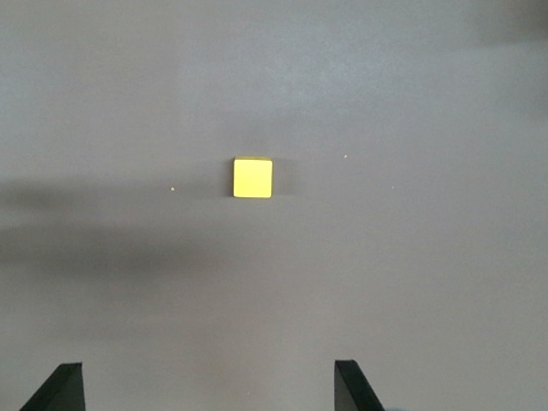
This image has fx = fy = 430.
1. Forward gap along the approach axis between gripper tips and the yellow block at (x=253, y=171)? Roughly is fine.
The fingertips would draw even with the yellow block at (x=253, y=171) after a forward move of 40 cm.
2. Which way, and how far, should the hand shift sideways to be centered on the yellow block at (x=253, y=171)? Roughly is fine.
The TCP must translate sideways to align with the yellow block at (x=253, y=171), by 3 cm right.
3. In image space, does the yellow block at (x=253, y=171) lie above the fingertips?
Yes.
